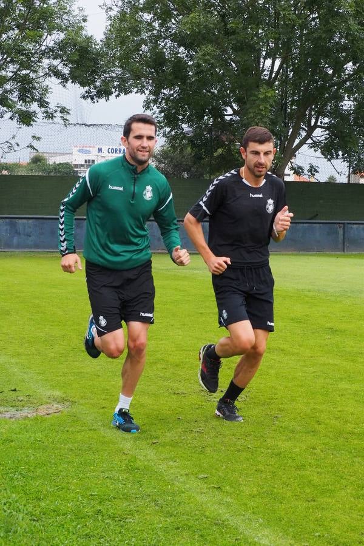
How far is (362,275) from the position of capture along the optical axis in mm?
31324

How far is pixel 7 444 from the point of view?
8680 mm

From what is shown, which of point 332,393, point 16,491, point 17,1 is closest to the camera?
point 16,491

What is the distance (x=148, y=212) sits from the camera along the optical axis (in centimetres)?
993

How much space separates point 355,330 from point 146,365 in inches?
175

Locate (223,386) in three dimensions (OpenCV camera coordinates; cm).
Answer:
(38, 103, 1227)

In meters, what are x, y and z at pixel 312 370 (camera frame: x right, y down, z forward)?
(1.29, 0.96, 13.42)

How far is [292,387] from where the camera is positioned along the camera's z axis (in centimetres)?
1208

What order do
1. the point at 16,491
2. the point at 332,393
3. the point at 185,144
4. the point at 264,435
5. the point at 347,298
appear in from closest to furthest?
the point at 16,491, the point at 264,435, the point at 332,393, the point at 347,298, the point at 185,144

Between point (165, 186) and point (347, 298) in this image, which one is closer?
point (165, 186)

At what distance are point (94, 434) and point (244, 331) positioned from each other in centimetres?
139

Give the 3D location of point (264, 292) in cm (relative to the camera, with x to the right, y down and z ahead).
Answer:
(63, 15, 1029)

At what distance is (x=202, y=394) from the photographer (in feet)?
38.7

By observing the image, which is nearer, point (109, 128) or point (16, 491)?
point (16, 491)

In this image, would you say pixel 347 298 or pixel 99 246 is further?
pixel 347 298

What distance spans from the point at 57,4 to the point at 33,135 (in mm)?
4700

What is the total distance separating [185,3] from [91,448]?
4244cm

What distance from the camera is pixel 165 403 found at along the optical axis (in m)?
11.1

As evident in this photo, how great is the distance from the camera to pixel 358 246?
4819 centimetres

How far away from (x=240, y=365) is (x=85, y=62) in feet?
138

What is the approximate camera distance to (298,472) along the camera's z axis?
802 centimetres

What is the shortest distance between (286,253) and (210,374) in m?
35.5

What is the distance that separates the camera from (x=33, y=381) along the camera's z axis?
40.3 ft
